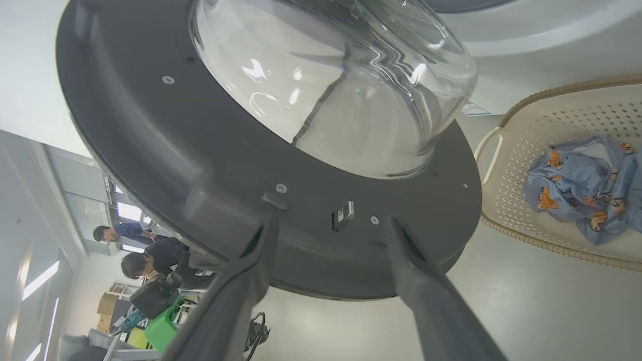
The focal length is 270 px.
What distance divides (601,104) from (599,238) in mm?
194

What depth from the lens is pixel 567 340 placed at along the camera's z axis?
0.383 meters

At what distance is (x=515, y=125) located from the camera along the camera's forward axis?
0.449 m

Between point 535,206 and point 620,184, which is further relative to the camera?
point 535,206

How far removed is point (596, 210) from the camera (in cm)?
36.5

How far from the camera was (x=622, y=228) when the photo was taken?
0.350 metres

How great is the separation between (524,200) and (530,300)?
0.170m

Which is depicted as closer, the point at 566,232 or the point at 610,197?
the point at 610,197

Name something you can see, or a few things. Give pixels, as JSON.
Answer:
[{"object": "small metal latch", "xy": [343, 216]}]

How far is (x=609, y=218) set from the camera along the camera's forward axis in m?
0.357

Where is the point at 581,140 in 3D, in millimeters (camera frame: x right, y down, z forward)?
(417, -63, 412)

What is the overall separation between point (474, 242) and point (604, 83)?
0.361m

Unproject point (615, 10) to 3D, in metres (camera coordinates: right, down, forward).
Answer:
(0.293, -0.170, 0.242)

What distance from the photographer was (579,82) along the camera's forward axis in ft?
1.180

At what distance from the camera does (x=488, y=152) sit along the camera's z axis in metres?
0.463

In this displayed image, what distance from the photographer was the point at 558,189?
38.4 cm

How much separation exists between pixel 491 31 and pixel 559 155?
0.725ft
